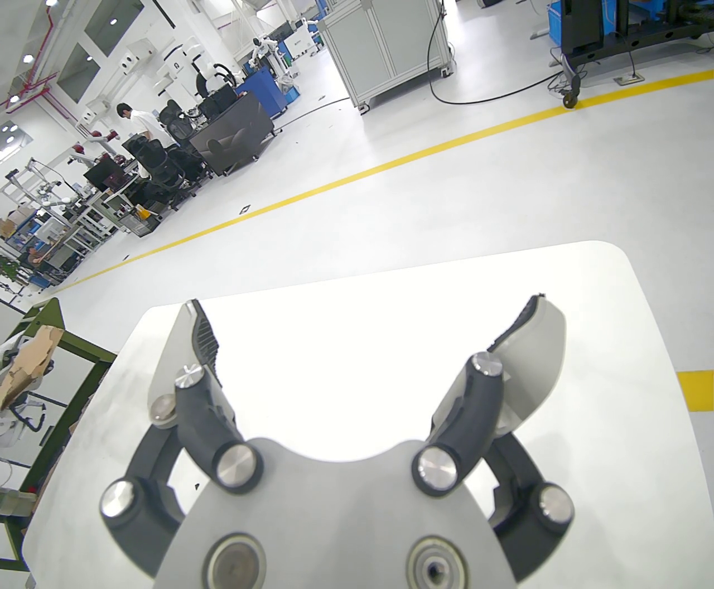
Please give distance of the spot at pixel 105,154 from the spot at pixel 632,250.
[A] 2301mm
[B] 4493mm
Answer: B
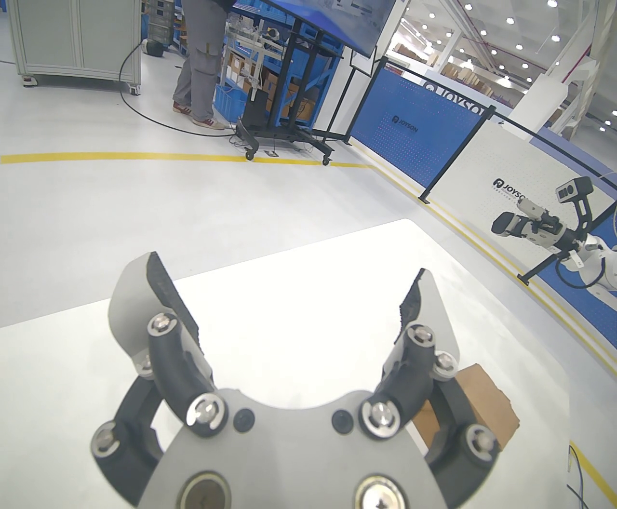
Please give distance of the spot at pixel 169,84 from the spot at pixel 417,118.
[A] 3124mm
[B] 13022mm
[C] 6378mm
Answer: A
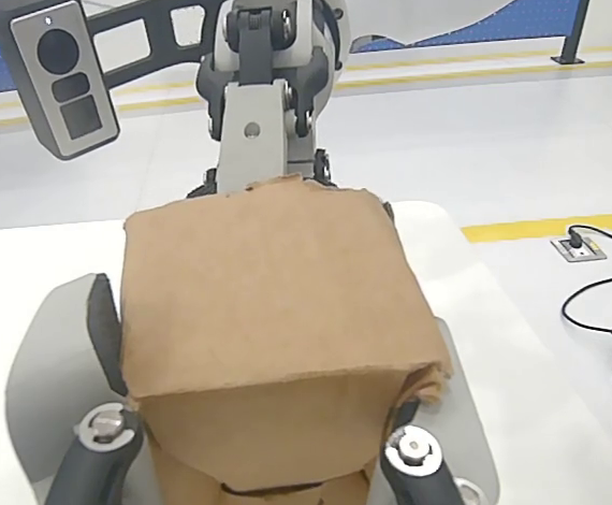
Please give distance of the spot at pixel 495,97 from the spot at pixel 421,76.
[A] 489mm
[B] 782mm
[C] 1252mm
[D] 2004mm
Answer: A
